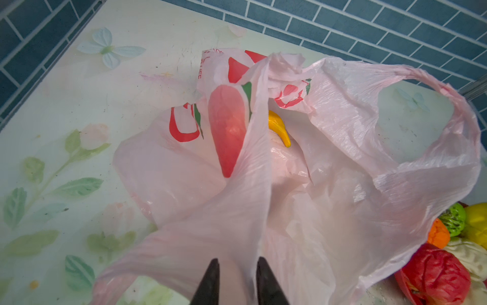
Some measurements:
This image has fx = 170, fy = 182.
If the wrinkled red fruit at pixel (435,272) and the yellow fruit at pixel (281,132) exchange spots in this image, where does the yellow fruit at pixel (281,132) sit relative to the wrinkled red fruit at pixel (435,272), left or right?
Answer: Right
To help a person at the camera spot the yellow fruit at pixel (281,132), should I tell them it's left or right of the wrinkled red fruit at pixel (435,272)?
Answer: Left
